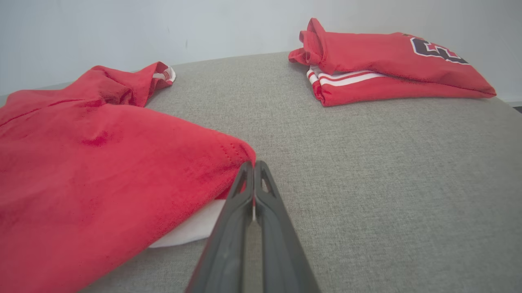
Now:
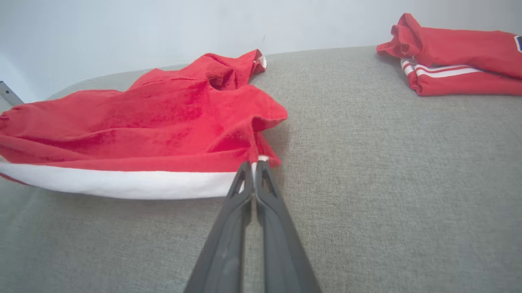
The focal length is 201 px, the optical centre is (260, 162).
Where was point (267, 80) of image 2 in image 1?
[171, 97]
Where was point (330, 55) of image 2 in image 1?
[245, 64]
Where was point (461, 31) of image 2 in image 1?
[364, 35]
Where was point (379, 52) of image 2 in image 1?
[290, 59]
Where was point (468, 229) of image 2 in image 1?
[363, 269]
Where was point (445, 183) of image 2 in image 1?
[341, 212]
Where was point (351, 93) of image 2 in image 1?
[257, 108]
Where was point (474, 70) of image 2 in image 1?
[376, 75]
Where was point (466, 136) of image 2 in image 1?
[366, 150]
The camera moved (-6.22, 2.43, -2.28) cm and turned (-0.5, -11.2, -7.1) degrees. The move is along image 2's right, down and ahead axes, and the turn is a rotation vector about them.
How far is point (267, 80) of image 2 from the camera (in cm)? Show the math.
In image 1: (171, 97)
Lens distortion: small
With the camera's turn undone = (171, 97) rotated by (0.5, 11.2, 7.1) degrees = (223, 91)
Disparity in x = 223 - 267 = -44 px
Pixels from centre = 223 - 260 = -37 px
Depth = (focal length * move right - pixels from centre * move ahead) / disparity = (201 * (-6.22) - (-37) * (-2.28)) / (-44) = (-1250.22 - 84.36) / (-44) = -1334.58 / (-44) = 30.3 cm
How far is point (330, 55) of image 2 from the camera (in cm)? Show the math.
In image 1: (245, 64)
Lens distortion: small
With the camera's turn undone = (245, 64) rotated by (0.5, 11.2, 7.1) degrees = (297, 62)
Disparity in x = 297 - 330 = -33 px
Pixels from centre = 297 - 260 = 37 px
Depth = (focal length * move right - pixels from centre * move ahead) / disparity = (201 * (-6.22) - 37 * (-2.28)) / (-33) = (-1250.22 - (-84.36)) / (-33) = -1165.86 / (-33) = 35.3 cm
